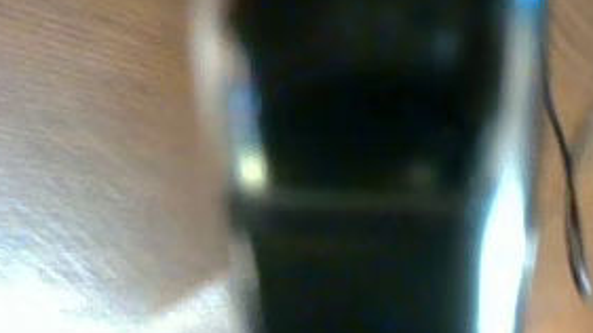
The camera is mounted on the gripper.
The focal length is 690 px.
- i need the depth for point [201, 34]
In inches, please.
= 9.1
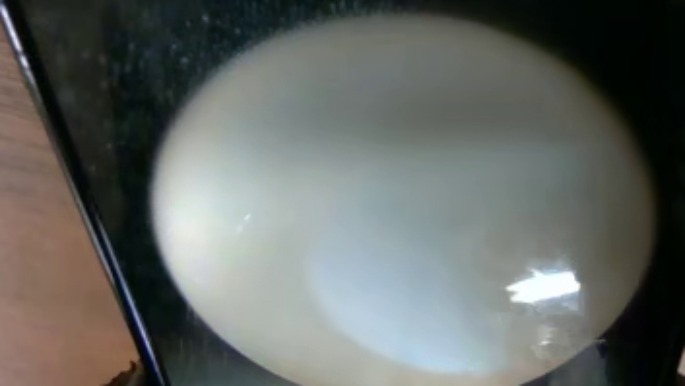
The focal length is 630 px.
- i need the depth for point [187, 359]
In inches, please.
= 3.6
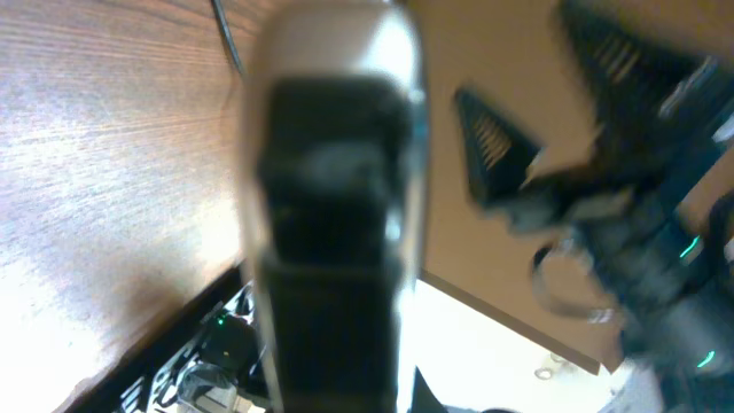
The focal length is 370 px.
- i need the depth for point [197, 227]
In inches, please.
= 14.4
